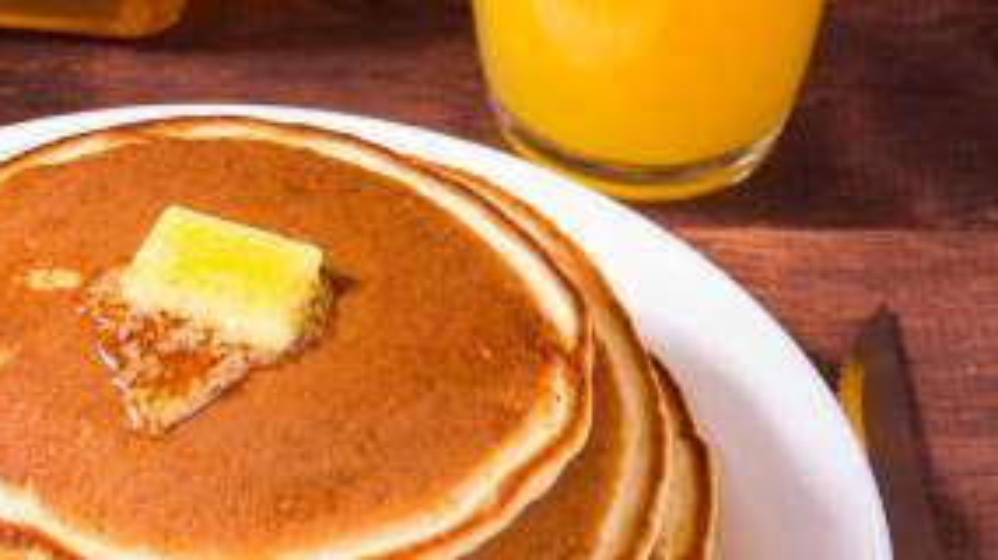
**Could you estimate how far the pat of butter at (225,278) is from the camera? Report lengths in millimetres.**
662

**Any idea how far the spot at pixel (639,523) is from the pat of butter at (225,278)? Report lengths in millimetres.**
75

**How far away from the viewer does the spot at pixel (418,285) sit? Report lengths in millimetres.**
675

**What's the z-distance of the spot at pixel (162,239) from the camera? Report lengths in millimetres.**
669

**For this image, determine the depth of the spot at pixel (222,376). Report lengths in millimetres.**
657

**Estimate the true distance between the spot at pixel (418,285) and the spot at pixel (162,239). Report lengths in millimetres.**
42

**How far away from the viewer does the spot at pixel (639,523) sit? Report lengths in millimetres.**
664

